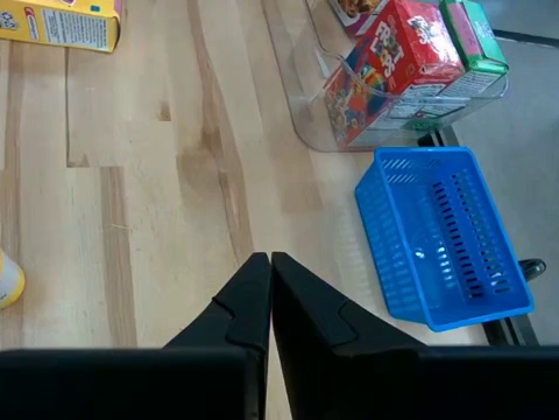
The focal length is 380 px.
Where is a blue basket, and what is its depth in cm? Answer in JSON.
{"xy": [454, 286], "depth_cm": 36.2}
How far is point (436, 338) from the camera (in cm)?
34.3
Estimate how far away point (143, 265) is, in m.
0.291
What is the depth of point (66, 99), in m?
0.321
